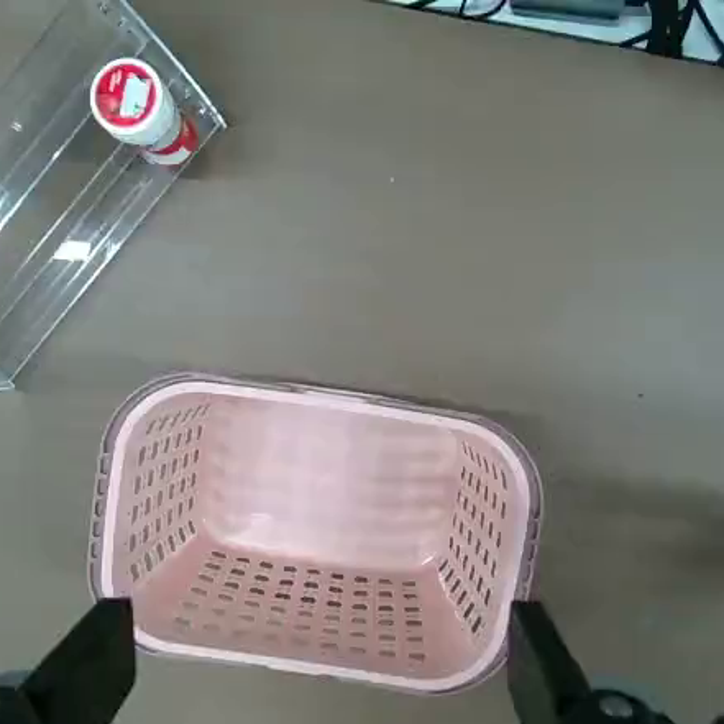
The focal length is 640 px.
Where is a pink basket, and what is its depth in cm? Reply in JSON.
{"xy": [299, 529], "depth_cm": 60.4}
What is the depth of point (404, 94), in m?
0.564
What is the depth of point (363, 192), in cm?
57.4
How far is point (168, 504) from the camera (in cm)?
52.8
